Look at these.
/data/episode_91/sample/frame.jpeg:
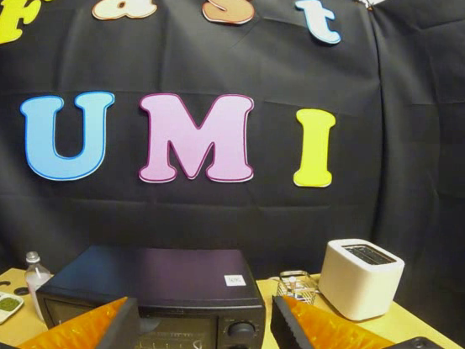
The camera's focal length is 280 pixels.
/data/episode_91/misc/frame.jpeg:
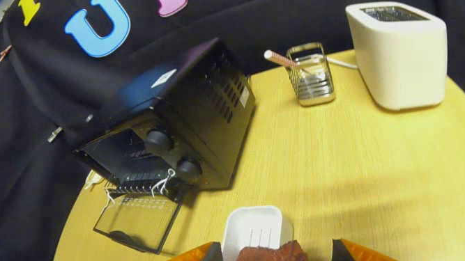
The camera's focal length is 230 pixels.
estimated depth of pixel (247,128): 46.4 cm
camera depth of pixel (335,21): 58.2 cm
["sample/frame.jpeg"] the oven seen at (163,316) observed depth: 30.4 cm
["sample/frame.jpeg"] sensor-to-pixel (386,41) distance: 98.8 cm
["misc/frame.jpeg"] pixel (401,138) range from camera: 26.1 cm
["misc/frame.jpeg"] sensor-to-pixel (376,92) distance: 31.6 cm
